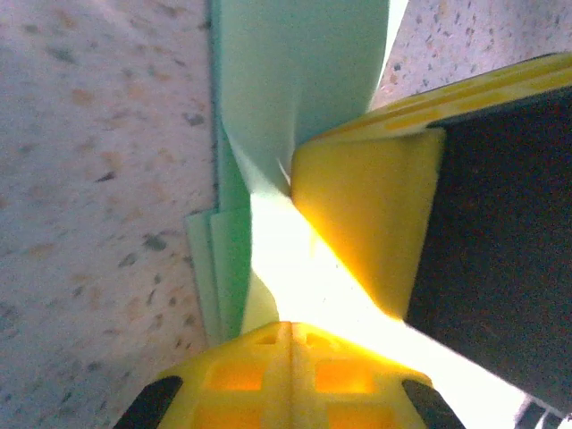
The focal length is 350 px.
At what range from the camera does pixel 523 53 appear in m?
0.142

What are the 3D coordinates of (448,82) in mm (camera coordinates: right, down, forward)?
(55, -44, 117)

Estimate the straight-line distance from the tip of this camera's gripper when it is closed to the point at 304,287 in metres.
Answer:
0.015

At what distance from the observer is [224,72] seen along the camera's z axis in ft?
0.234

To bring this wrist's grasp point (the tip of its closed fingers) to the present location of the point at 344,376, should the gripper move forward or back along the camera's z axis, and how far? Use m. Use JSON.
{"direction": "back", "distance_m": 0.021}

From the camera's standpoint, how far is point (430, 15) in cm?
10.3

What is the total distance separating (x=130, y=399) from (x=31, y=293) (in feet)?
0.110

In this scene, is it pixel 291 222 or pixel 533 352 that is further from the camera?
pixel 291 222

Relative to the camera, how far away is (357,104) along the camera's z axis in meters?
0.093

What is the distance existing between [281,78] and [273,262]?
0.148ft

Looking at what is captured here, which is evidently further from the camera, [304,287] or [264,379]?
[304,287]

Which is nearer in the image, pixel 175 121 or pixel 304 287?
pixel 175 121

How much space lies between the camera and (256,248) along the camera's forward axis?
0.285ft

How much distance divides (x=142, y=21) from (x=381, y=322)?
0.386 feet

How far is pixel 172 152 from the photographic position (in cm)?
6.9

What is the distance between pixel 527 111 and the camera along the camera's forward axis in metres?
0.044

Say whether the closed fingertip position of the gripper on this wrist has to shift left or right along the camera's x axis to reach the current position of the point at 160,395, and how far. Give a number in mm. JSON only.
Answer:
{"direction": "left", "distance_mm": 23}

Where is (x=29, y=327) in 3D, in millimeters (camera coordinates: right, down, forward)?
(-46, 20, 62)

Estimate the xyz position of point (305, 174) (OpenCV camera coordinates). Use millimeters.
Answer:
(4, -9, 79)

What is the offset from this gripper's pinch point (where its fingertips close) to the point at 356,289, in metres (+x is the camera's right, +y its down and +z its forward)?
(0.022, -0.009, 0.022)

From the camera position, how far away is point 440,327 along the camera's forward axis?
0.197 ft

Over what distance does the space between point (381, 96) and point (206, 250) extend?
0.065 m

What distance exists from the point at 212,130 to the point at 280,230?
0.101 ft

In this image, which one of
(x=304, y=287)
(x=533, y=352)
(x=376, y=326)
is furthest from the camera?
(x=376, y=326)

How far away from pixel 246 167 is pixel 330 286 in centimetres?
4.8

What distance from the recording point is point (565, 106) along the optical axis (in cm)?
4.2

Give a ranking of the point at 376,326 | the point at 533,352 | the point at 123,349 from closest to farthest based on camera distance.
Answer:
1. the point at 533,352
2. the point at 123,349
3. the point at 376,326
